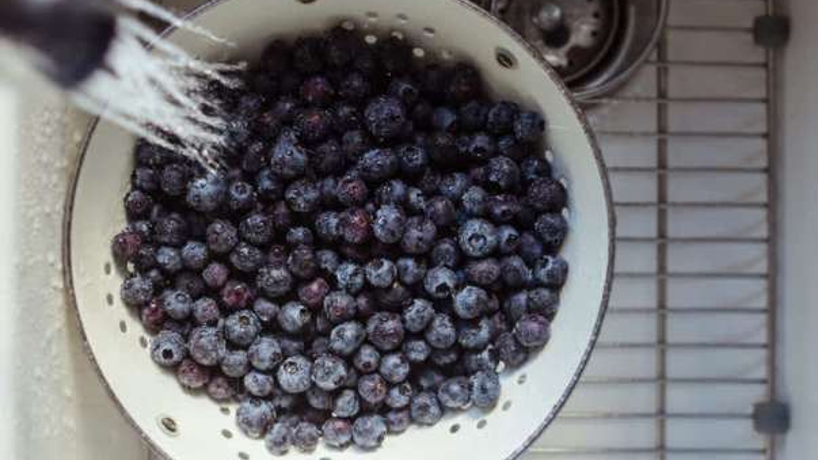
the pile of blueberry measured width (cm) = 20.1
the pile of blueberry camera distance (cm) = 73.8
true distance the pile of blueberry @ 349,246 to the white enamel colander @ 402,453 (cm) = 10.0
